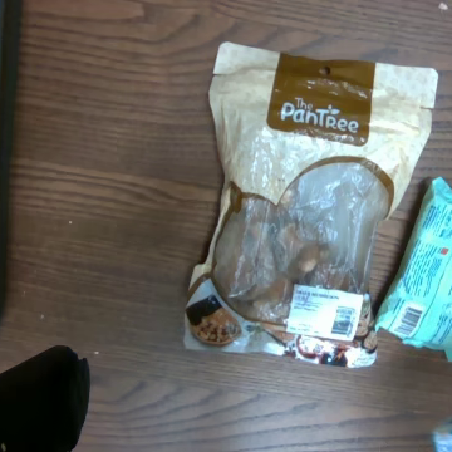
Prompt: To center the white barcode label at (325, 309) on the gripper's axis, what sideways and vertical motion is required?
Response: 33 mm to the right, then 104 mm down

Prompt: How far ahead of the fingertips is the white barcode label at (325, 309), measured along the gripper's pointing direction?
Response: about 159 mm

